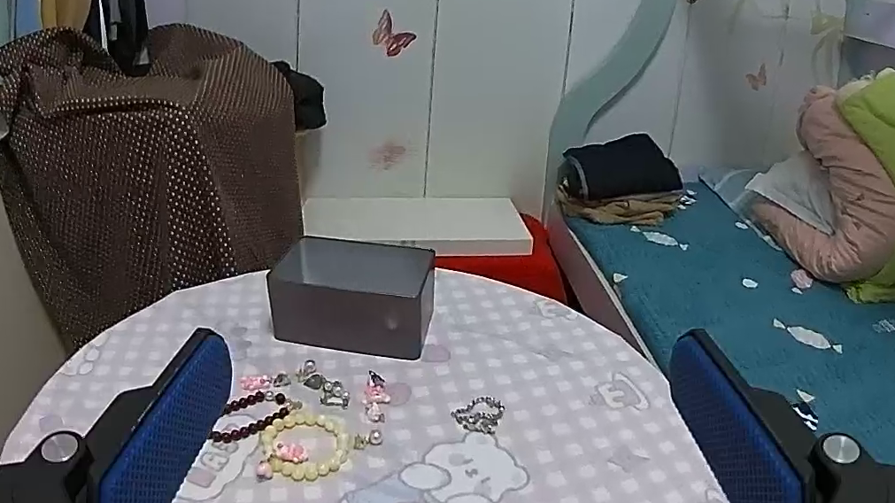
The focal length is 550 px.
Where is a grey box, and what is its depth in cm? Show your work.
Location: (334, 293)
Edges: (268, 287), (432, 305)
Size in the image = √((432 − 268)² + (305 − 287)²) = 165 px
Actual size ≈ 14.9 cm
Distance = focal length × actual size ÷ size in the image = 550 × 14.9 ÷ 165 = 49.7 cm
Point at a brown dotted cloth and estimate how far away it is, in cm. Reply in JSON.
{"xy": [142, 189], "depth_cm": 81.7}
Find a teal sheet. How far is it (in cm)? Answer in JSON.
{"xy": [884, 373], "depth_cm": 78.4}
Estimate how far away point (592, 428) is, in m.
0.394
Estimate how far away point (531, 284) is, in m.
1.420
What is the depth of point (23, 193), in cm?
81.3
